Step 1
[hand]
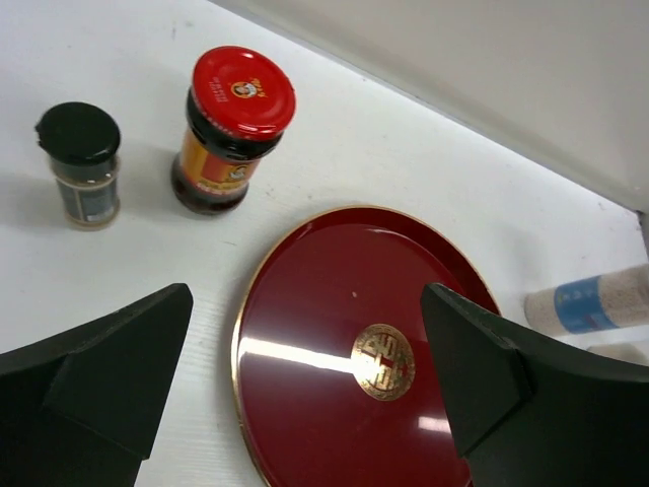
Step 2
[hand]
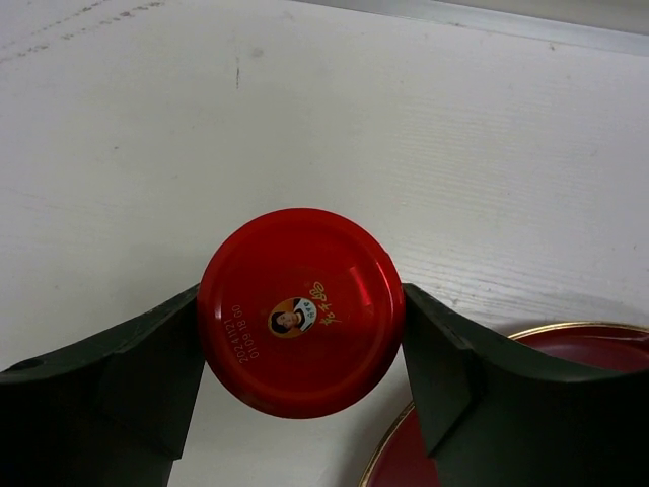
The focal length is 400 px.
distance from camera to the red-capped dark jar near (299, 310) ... 123 mm
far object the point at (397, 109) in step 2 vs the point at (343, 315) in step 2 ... The point at (397, 109) in step 2
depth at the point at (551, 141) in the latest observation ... 273 mm
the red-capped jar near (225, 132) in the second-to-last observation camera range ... 235 mm
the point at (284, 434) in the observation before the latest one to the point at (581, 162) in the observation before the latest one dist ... 631 mm
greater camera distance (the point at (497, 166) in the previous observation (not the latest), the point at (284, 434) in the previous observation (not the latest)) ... The point at (497, 166) in the previous observation (not the latest)
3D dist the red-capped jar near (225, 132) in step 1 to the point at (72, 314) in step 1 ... 173 mm
